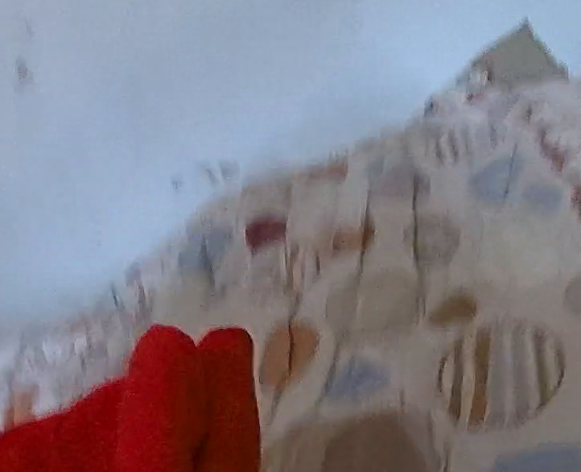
The distance between the lens and the point at 279,46 is 129.3 cm.
The z-distance from the camera to the point at 393,352 is 38.6 cm.
The point at 279,422 lies at roughly 37.8 cm from the camera.
The point at 216,51 has a depth from the camera of 131.5 cm.
In this image, the depth of the point at 459,318 is roughly 38.6 cm.
The point at 533,456 has a depth from the camera of 26.7 cm.
The point at 23,229 sits 152.2 cm from the camera.
